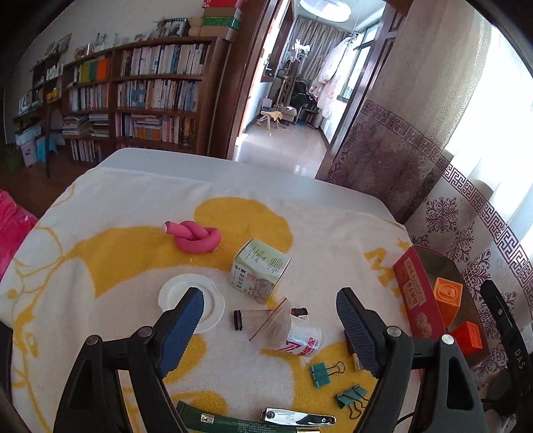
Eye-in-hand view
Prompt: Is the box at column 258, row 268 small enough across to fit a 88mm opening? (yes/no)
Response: Yes

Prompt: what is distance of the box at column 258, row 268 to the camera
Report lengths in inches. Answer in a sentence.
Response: From where the picture was taken, the box at column 258, row 268 is about 8.0in away.

